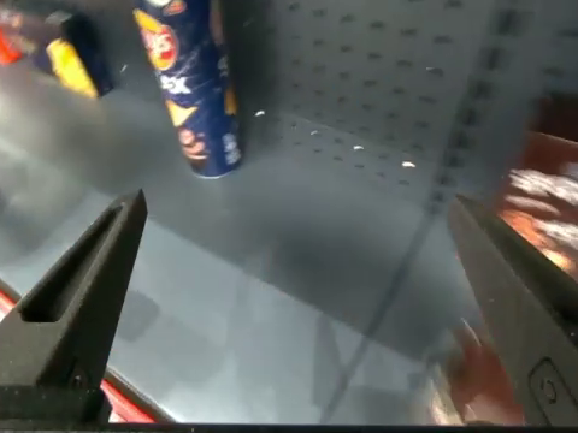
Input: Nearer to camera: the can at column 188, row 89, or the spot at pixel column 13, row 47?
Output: the can at column 188, row 89
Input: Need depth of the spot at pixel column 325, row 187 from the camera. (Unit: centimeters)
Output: ~42.8 centimeters
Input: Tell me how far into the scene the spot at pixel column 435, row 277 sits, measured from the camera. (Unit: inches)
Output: ~14.2 inches
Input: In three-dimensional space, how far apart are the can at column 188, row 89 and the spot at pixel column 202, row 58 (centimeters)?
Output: ~3.0 centimeters
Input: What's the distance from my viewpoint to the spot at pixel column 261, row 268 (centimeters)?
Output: ~37.3 centimeters
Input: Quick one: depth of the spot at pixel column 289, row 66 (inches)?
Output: ~14.6 inches
